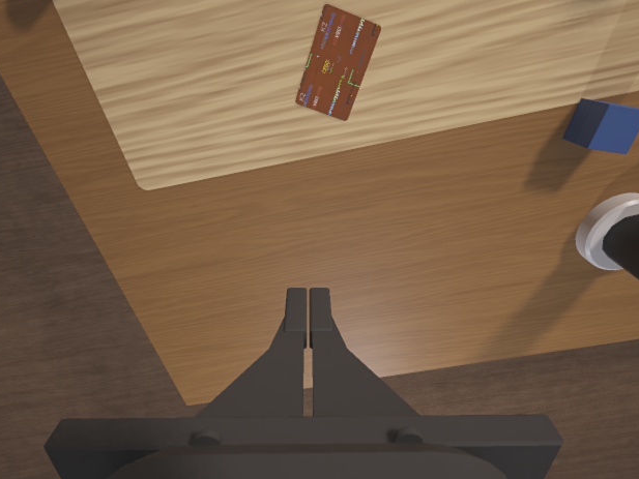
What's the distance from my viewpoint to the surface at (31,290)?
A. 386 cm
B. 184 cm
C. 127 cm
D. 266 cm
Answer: C
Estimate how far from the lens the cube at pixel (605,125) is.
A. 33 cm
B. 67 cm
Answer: A
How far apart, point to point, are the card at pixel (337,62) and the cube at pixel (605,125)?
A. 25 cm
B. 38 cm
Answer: A
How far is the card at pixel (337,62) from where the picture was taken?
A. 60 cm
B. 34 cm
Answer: B
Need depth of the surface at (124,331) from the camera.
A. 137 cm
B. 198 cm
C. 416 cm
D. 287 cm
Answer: A
